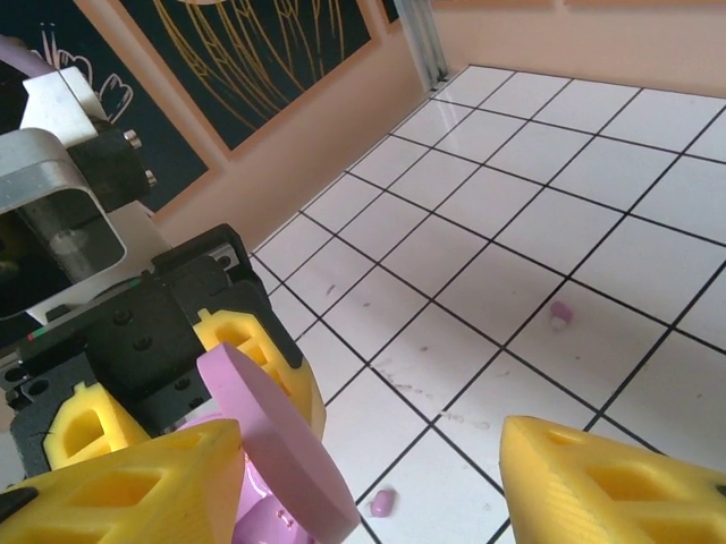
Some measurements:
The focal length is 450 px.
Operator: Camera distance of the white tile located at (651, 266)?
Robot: 41.9cm.
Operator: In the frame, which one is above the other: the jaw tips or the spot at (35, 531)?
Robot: The jaw tips.
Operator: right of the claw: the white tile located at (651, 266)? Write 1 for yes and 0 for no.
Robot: 1
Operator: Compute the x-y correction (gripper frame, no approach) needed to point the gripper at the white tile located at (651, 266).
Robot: Right 27.0cm, down 10.6cm.
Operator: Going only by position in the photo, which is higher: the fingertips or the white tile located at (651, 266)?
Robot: The white tile located at (651, 266).
